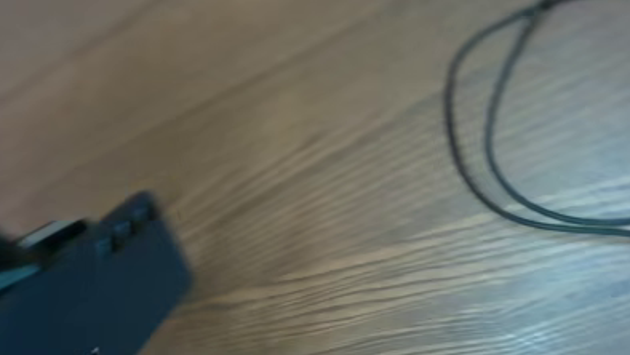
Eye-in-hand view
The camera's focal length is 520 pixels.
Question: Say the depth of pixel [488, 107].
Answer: 406mm

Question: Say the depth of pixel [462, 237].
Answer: 394mm

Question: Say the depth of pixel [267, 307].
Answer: 480mm

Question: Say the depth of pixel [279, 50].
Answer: 542mm

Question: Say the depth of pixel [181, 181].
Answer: 575mm

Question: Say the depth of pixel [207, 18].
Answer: 612mm

